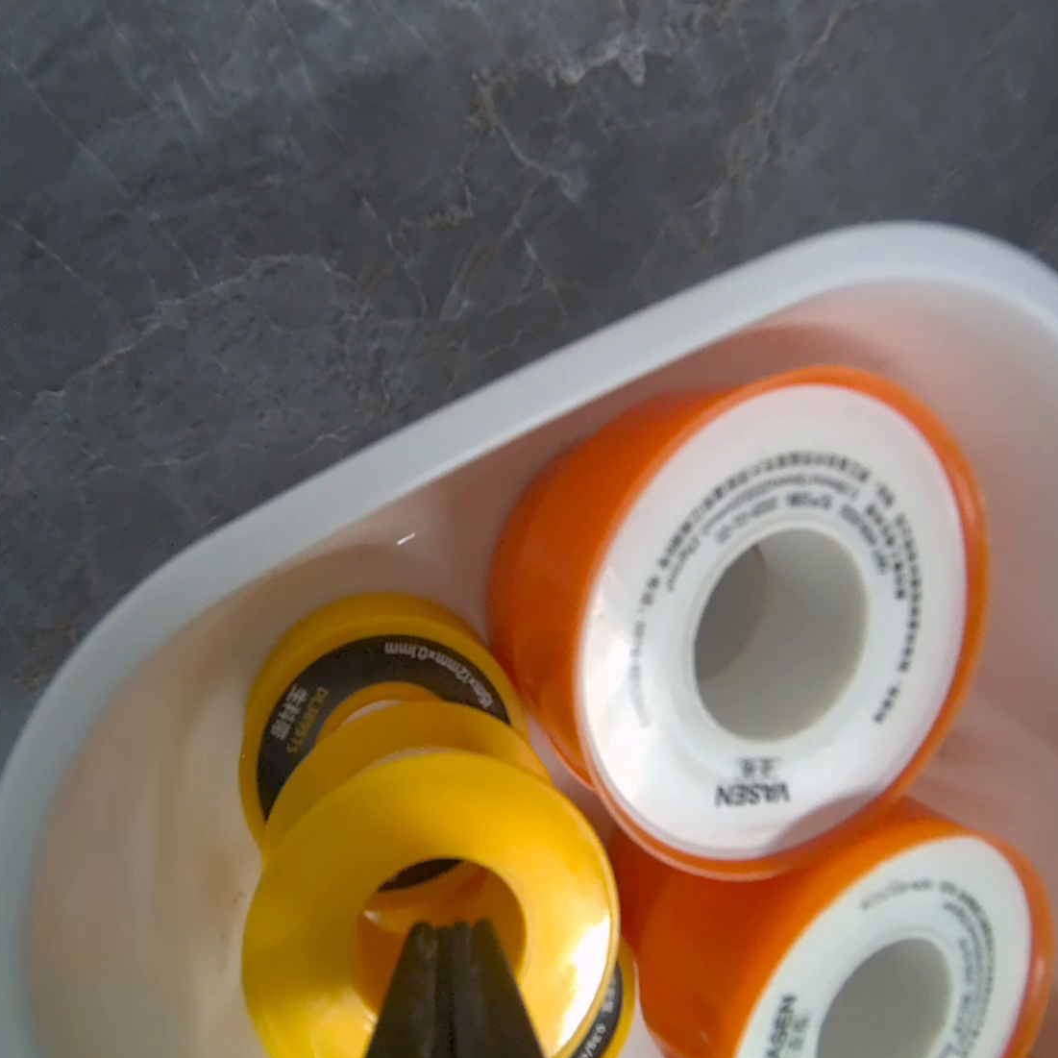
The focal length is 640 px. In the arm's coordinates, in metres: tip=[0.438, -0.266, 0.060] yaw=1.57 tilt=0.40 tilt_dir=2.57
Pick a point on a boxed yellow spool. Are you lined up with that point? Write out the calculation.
Boxed yellow spool: pixel (332, 960)
Going straight down, the gripper lands at: (444, 933)
Error right in the picture ≈ -0.017 m
Error up in the picture ≈ 0.000 m
Picture right, in the arm's axes = (cos(yaw), sin(yaw)) = (cos(1.57), sin(1.57)) = (0.001, 1.000)
Picture up, in the arm's axes = (-sin(yaw), cos(yaw)) = (-1.000, 0.001)
Move = error right × picture right + error up × picture up = -0.017 × (0.001, 1.000) + 0.000 × (-1.000, 0.001) = (0.000, -0.017) m
New position = tip + move = (0.438, -0.266) + (0.000, -0.017) = (0.438, -0.283) m
Distance to move = √(0.000² + (-0.017)²) = 0.017 m
Lined up (within 0.02 m)? 0.017 < 0.02, so yes
